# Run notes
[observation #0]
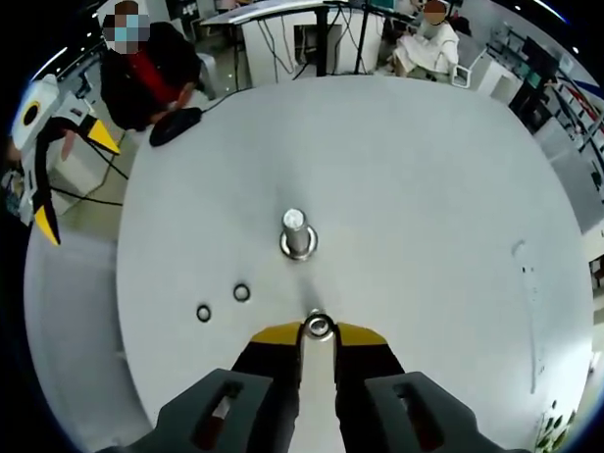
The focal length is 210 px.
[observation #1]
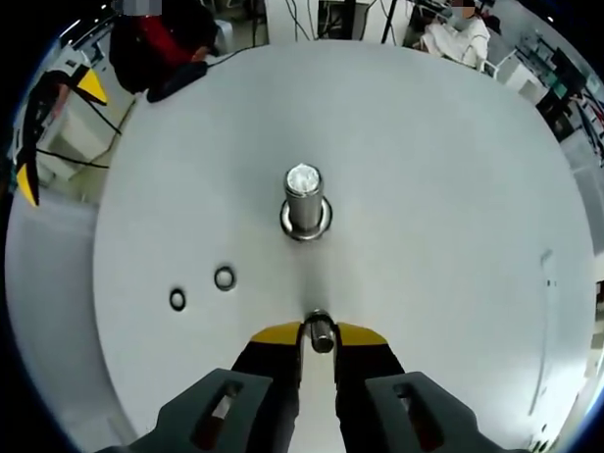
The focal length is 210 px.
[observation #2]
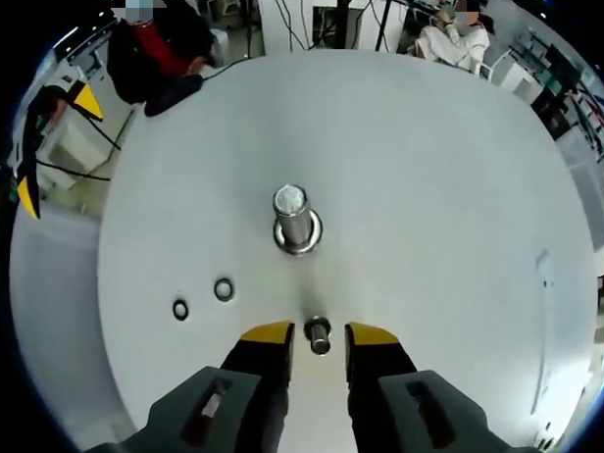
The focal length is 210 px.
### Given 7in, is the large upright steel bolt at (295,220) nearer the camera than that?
Yep

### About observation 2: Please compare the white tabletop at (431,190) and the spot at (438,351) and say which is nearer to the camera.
The spot at (438,351)

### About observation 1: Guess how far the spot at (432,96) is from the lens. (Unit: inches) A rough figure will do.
8in

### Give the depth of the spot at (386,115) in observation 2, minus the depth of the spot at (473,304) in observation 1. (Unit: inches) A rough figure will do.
3in

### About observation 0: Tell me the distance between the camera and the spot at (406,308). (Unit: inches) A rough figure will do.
7in

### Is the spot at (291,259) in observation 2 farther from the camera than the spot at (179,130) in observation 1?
Nope

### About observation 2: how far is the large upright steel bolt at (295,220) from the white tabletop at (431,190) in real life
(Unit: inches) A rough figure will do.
6in

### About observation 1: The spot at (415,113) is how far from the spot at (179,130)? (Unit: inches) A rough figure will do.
11in

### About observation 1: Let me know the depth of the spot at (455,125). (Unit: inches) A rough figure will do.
7in

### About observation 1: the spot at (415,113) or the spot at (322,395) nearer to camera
The spot at (322,395)

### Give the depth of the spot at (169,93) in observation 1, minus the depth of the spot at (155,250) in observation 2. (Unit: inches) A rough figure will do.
2in

